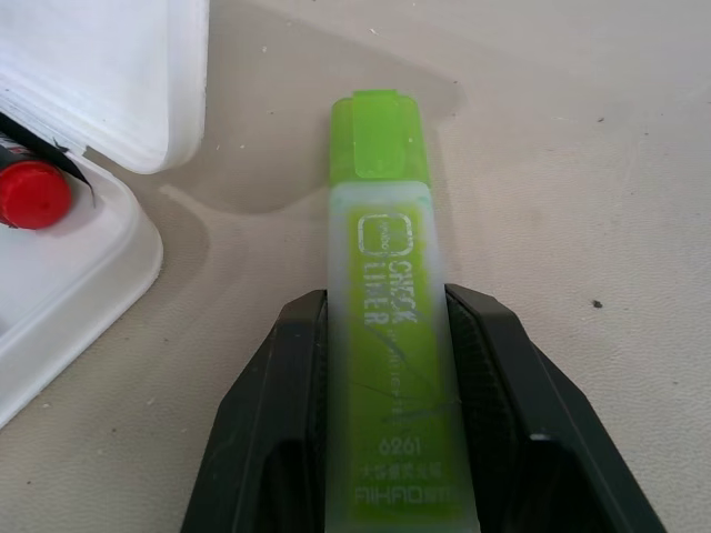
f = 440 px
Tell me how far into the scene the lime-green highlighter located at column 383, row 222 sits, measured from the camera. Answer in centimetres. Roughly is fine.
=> Depth: 9 centimetres.
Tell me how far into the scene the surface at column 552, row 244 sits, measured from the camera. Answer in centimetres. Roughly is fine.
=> Depth: 12 centimetres.
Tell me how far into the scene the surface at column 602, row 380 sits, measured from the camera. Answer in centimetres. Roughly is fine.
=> Depth: 9 centimetres.
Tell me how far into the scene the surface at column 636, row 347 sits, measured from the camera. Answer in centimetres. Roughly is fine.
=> Depth: 10 centimetres.
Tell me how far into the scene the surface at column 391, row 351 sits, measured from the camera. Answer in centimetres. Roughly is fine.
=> Depth: 8 centimetres.
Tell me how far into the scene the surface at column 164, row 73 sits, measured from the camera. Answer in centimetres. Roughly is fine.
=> Depth: 8 centimetres.
